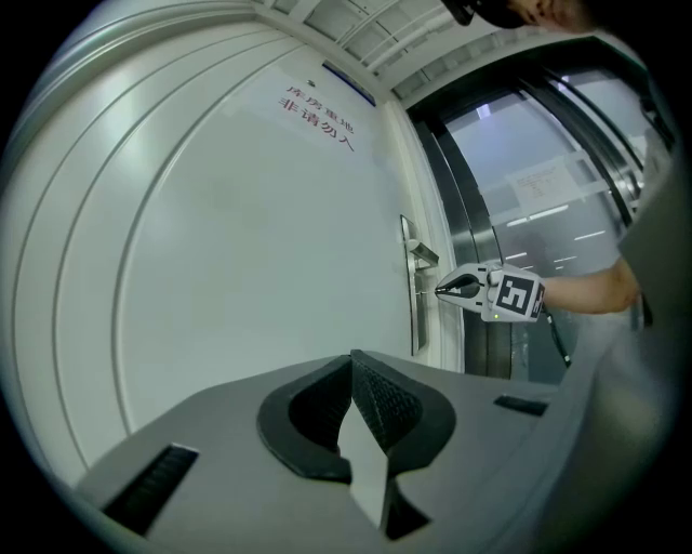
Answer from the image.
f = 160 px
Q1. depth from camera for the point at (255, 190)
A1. 16.4 centimeters from the camera.

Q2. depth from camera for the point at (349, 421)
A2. 18.6 centimeters from the camera.

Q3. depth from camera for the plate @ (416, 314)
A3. 34.0 centimeters from the camera.

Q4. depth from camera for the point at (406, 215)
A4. 41.6 centimeters from the camera.

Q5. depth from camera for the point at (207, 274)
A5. 12.2 centimeters from the camera.

